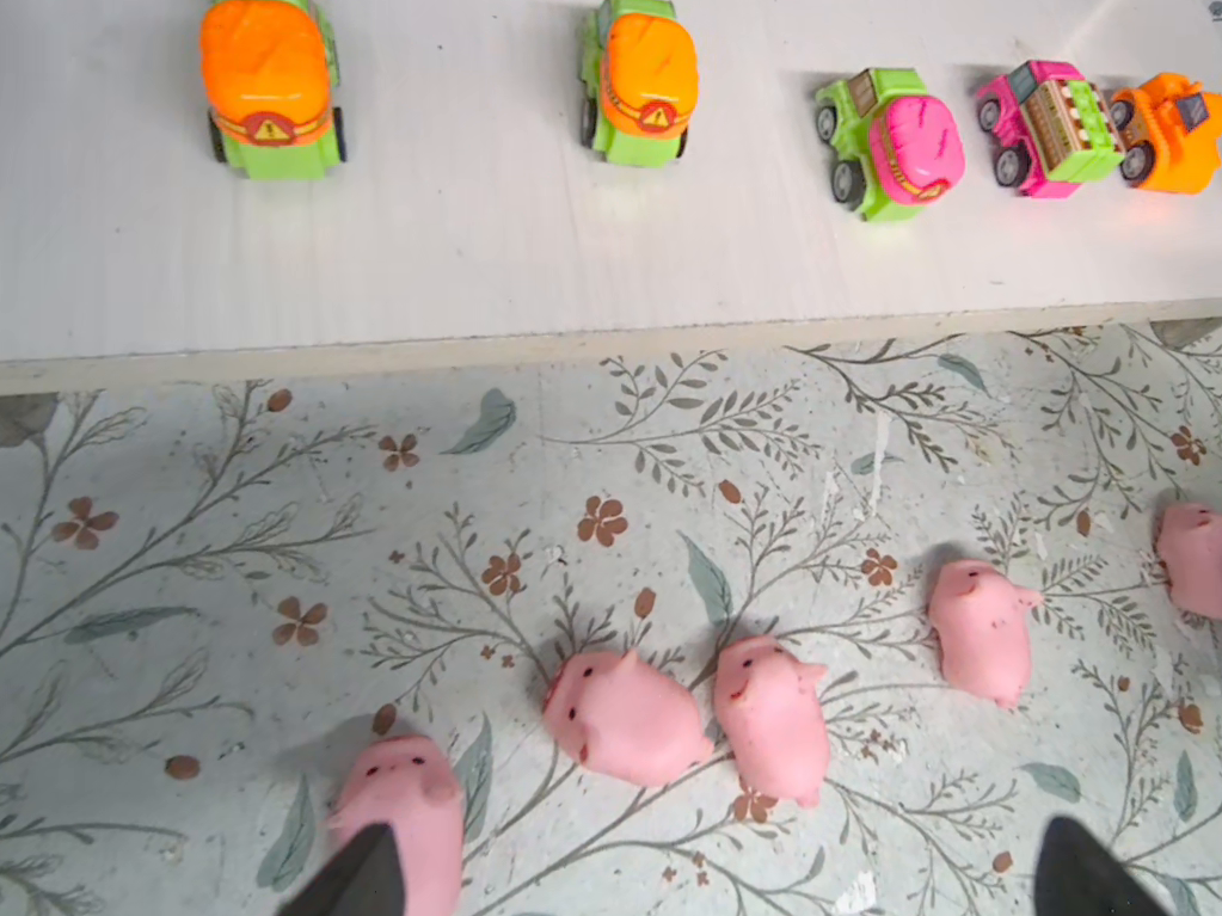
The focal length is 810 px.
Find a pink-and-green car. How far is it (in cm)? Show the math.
Position in the image: (888, 130)
Opposite edges: (836, 156), (956, 128)
Size in the image = sqrt((956 - 836)**2 + (156 - 128)**2) = 123 px
Physical size ~ 3.8 cm
Distance from the camera = focal length * physical size / size in the image = 810 * 3.8 / 123 = 25.0 cm
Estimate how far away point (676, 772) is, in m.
0.23
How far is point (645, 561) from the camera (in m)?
0.27
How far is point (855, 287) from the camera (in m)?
0.26
